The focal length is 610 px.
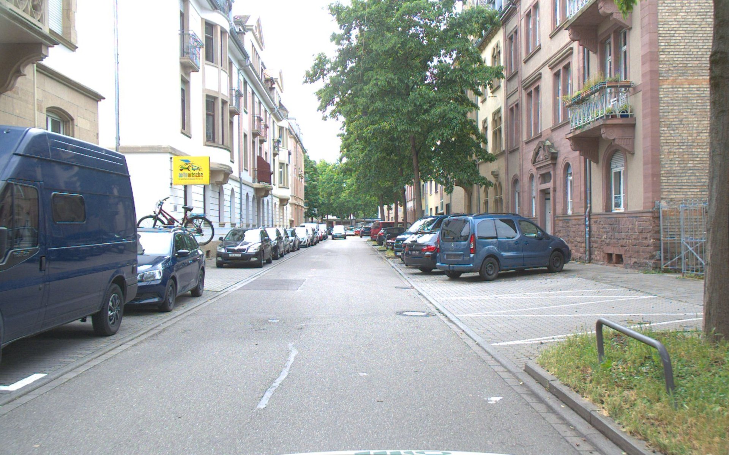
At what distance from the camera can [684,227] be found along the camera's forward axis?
15.7 meters

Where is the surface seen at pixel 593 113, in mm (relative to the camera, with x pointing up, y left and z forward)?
(3267, -6936, 19100)

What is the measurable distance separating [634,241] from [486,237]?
185 inches

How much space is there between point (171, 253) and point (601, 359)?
8416 millimetres

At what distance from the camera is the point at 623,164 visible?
1944 cm

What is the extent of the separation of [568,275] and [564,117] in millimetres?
8389

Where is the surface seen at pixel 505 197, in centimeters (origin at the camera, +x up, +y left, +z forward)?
(136, -731, 3328)

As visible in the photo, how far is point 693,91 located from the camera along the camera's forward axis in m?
17.2

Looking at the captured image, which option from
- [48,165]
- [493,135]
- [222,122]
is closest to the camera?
[48,165]

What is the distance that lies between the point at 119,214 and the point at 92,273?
120 centimetres

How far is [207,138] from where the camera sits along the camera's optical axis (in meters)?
29.7

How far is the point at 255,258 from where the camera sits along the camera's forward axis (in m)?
22.9

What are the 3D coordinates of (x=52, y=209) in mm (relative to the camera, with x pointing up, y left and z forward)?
(150, 3517, 6791)

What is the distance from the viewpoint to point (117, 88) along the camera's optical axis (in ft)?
73.3

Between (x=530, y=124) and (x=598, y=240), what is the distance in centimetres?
921

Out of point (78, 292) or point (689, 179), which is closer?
point (78, 292)

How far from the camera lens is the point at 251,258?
22.8 metres

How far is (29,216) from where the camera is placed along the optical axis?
6.68 m

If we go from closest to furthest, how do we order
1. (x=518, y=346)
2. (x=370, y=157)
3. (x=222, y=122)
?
(x=518, y=346) < (x=222, y=122) < (x=370, y=157)

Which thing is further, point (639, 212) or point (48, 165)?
point (639, 212)

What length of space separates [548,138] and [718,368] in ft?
68.5

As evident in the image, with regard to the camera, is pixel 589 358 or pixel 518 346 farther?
pixel 518 346

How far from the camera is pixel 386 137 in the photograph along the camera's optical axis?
121ft
